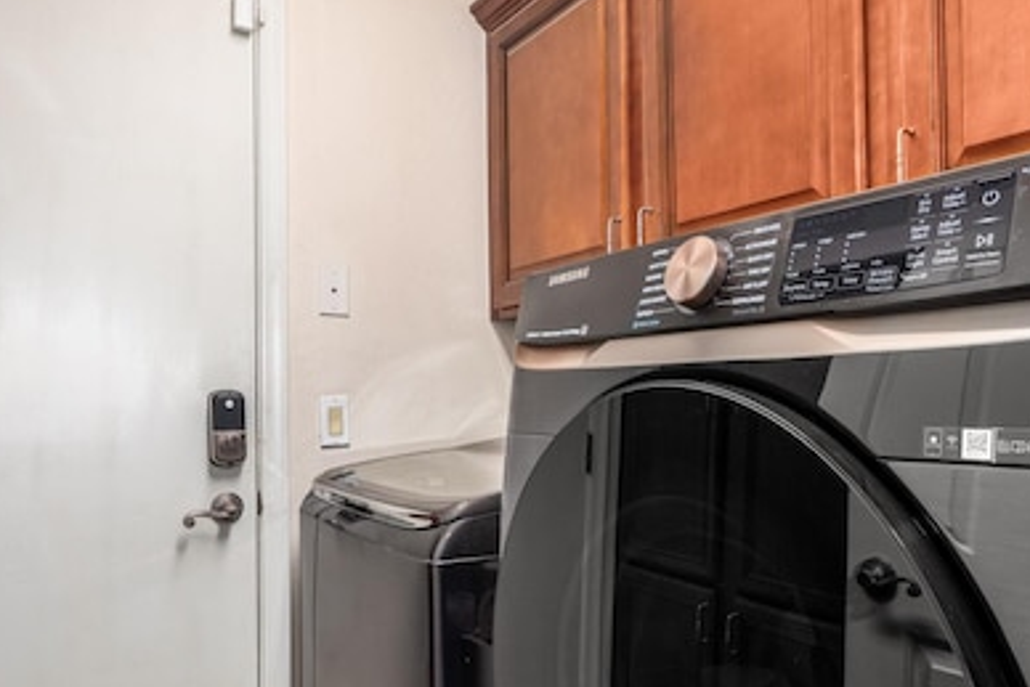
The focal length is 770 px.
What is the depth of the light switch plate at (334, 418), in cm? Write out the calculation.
Endpoints: (333, 394), (333, 449)
True size: about 12.9 cm
Size in pixels = 449 - 394 = 55 px
Distance = focal length * true size / size in pixels = 770 * 12.9 / 55 = 180.6 cm
